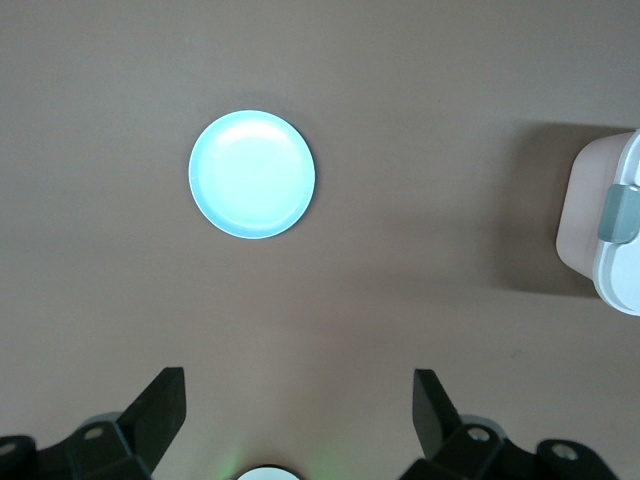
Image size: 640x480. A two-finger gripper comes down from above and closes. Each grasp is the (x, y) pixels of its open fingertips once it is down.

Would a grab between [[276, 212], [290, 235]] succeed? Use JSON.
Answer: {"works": true}

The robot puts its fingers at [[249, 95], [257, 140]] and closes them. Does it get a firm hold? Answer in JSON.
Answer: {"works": true}

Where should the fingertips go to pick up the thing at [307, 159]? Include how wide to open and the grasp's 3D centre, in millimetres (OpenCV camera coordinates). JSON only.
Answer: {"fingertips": [[237, 105], [243, 131]], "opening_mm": 36, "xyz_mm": [-121, -183, 563]}

